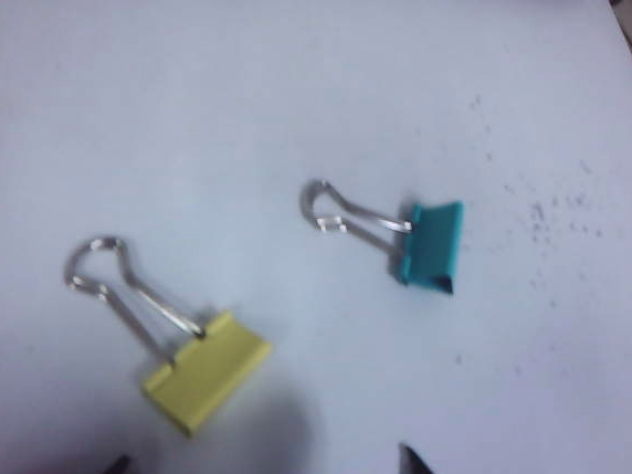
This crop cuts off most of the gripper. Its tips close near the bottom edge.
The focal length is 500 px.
Q1. The teal clip at pixel (428, 254): lateral and vertical shift needed to align the TCP?
A1. The move is 0.042m right and 0.011m up.

Q2. Where does the yellow binder clip at pixel (199, 376) sit laterally compared with the fingertips?
A2. Just about 0.017m left.

